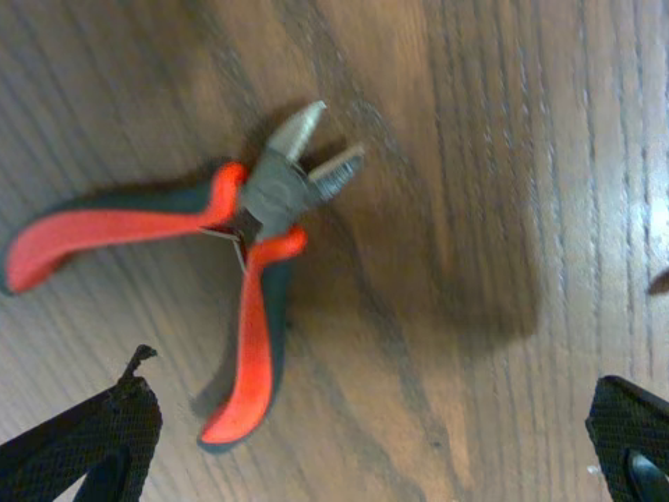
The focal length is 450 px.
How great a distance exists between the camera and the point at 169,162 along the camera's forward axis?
115 millimetres

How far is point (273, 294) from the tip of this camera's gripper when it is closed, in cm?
3.9

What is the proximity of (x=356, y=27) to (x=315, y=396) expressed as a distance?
0.101 meters

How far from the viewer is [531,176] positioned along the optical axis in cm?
9.5

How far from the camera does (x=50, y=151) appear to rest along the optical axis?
0.402 feet

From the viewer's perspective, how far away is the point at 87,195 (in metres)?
0.126

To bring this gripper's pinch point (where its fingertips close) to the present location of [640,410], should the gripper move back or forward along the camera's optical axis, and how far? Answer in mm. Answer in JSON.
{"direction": "back", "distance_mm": 19}

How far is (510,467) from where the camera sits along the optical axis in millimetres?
131

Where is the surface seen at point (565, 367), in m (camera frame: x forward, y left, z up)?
(0.113, -0.060, -0.030)

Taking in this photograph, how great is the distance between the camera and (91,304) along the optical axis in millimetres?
143

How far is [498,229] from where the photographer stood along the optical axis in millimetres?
102

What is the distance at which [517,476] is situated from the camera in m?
0.132

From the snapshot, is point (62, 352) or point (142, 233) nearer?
point (142, 233)

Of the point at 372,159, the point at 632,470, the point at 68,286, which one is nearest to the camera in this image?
the point at 632,470

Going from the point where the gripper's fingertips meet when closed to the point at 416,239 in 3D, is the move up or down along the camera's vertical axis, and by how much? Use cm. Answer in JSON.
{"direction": "up", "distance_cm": 3.7}

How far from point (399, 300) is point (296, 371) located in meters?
0.041

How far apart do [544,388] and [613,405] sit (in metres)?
0.034

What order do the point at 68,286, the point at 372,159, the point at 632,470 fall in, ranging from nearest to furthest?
the point at 632,470 → the point at 372,159 → the point at 68,286

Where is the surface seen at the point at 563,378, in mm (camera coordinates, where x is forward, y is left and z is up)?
(114, -60, -34)

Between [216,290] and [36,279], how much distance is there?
0.055 metres

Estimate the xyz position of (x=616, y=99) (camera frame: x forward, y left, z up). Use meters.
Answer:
(0.085, -0.056, 0.030)

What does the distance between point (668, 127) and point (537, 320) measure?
0.168ft

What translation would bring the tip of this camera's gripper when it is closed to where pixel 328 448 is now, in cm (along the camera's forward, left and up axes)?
(5.1, 0.9, -2.9)

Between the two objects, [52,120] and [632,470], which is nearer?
[632,470]

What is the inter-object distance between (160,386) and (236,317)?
4.3 centimetres

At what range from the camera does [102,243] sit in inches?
4.76

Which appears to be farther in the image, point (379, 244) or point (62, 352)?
point (62, 352)
